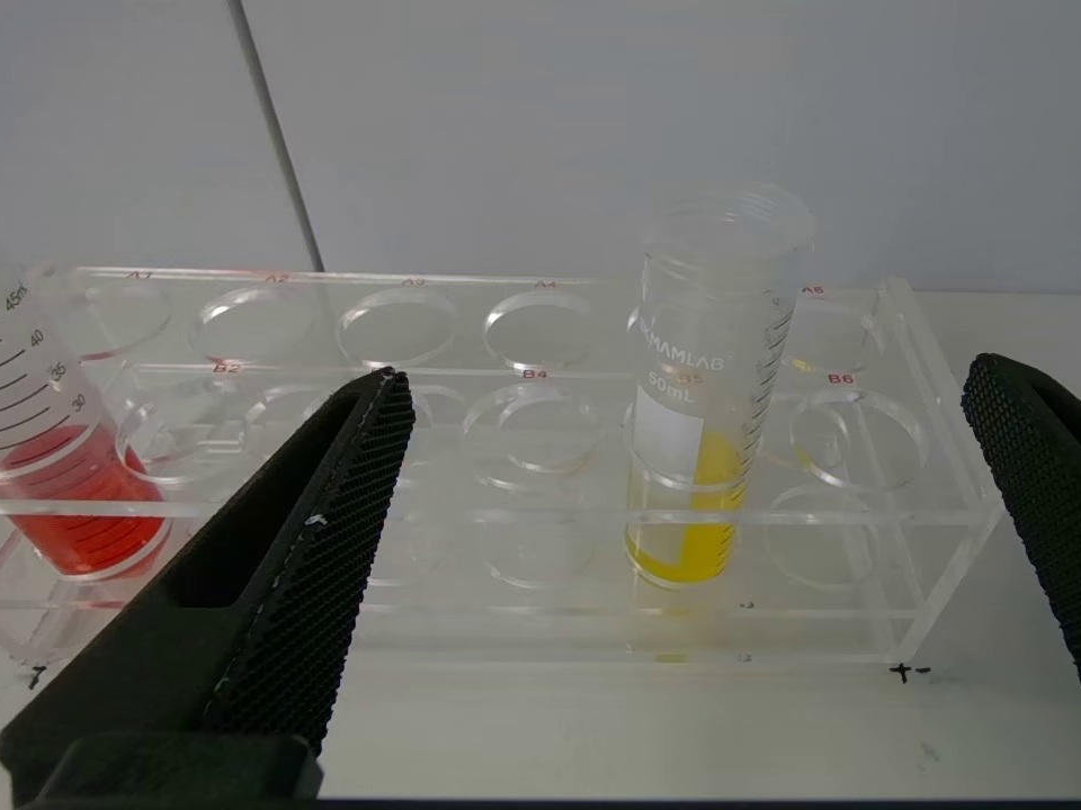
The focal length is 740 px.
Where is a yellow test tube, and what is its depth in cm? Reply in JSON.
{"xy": [707, 394], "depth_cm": 13.8}
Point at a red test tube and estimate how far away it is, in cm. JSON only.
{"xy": [41, 450], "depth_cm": 15.3}
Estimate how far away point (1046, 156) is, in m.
0.287
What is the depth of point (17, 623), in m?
0.196
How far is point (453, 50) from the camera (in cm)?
25.3
